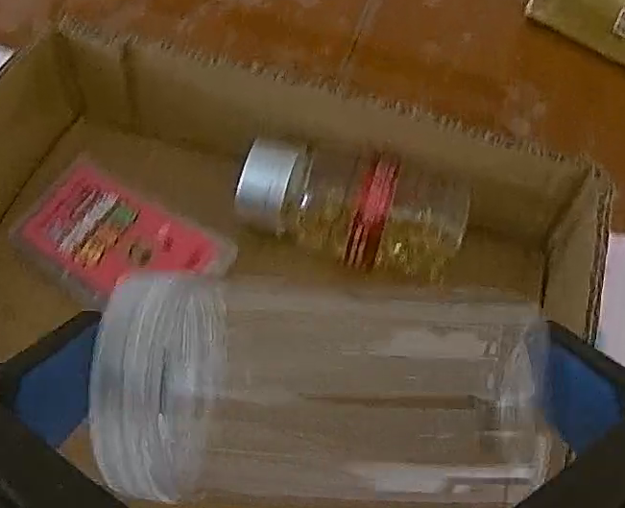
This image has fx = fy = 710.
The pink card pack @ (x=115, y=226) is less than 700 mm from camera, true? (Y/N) Y
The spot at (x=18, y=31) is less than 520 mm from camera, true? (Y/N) Y
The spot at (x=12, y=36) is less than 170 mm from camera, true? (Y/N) N
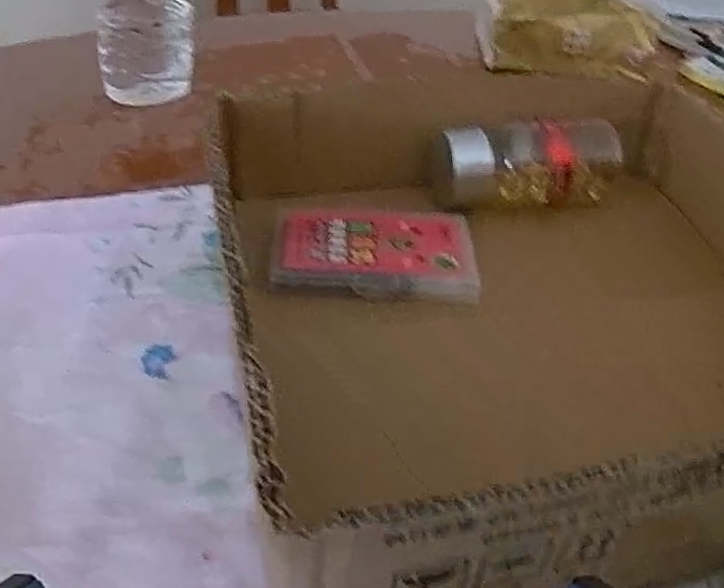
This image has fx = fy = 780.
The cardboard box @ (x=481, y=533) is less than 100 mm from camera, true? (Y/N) N
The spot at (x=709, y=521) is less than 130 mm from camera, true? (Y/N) N
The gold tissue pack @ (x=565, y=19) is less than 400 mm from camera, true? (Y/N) N
